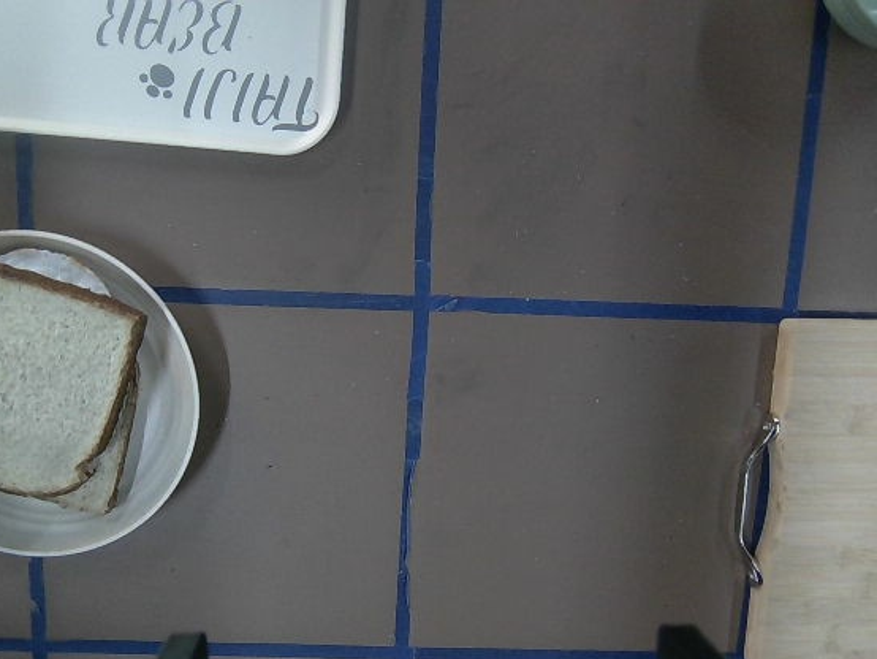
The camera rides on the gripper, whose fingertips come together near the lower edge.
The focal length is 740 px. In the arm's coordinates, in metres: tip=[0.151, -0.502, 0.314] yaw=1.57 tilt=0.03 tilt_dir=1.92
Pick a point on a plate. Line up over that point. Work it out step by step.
Plate: pixel (10, 523)
Where the gripper would land: (380, 420)
Error right in the picture ≈ -0.238 m
Error up in the picture ≈ -0.059 m
Picture right, in the arm's axes = (cos(yaw), sin(yaw)) = (cos(1.57), sin(1.57)) = (0.001, 1.000)
Picture up, in the arm's axes = (-sin(yaw), cos(yaw)) = (-1.000, 0.001)
Move = error right × picture right + error up × picture up = -0.238 × (0.001, 1.000) + (-0.059) × (-1.000, 0.001) = (0.059, -0.238) m
Target = tip + move = (0.151, -0.502) + (0.059, -0.238) = (0.210, -0.740) m
Distance to move = √(0.059² + (-0.238)²) = 0.245 m
Lined up before moving (within 0.02 m)? 0.245 ≥ 0.02, so no
